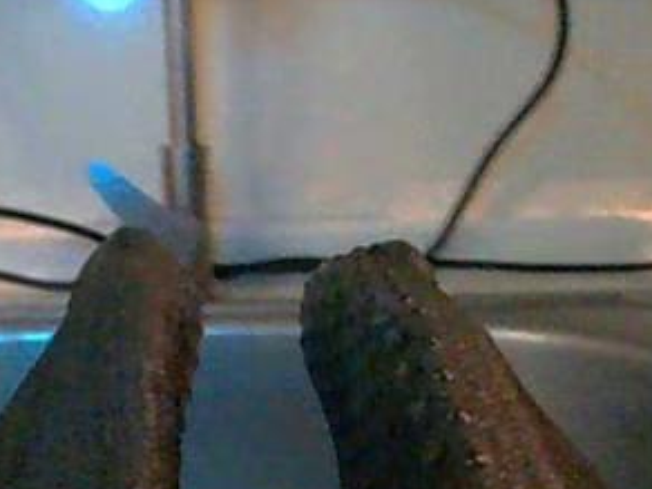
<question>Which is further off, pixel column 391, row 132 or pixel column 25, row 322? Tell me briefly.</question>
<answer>The more distant is pixel column 391, row 132.</answer>
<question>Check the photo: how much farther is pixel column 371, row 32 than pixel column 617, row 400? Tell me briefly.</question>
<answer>Estimated 0.111 metres.</answer>
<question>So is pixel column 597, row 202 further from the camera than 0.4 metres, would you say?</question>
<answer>yes</answer>
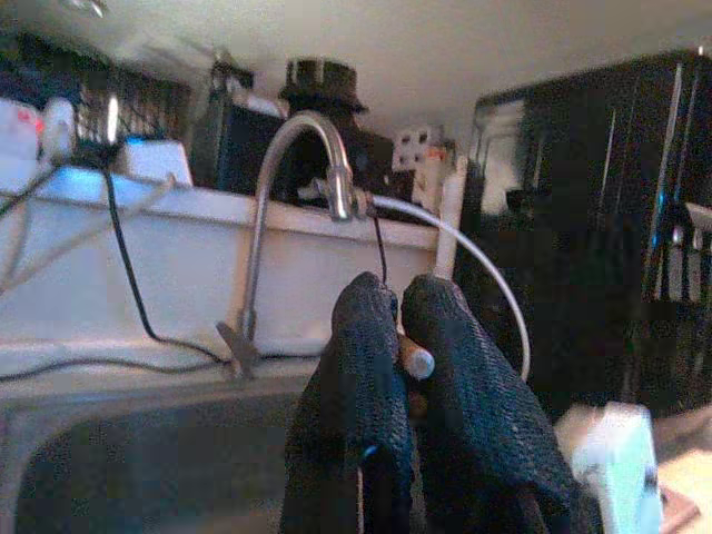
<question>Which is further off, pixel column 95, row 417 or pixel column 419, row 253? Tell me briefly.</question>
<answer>The more distant is pixel column 419, row 253.</answer>
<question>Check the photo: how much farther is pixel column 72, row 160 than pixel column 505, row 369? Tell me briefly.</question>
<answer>Estimated 0.399 metres.</answer>
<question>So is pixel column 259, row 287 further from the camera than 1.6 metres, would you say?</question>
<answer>no</answer>
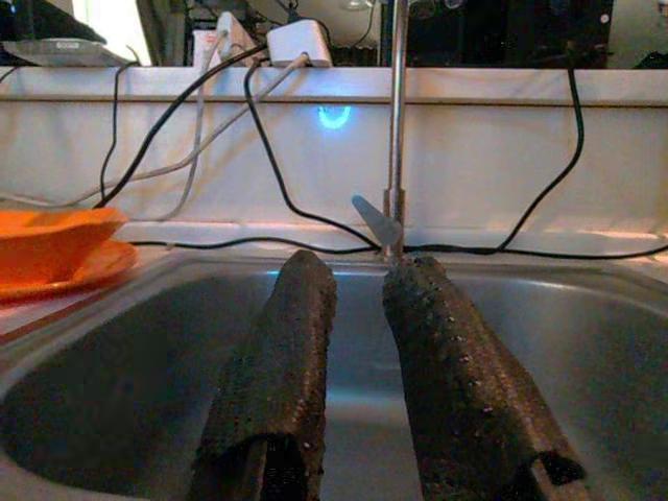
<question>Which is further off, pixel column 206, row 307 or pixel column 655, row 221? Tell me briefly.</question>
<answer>The more distant is pixel column 655, row 221.</answer>
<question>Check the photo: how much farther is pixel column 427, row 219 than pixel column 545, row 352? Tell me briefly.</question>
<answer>Estimated 0.119 metres.</answer>
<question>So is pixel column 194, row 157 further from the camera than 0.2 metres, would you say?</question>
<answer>yes</answer>
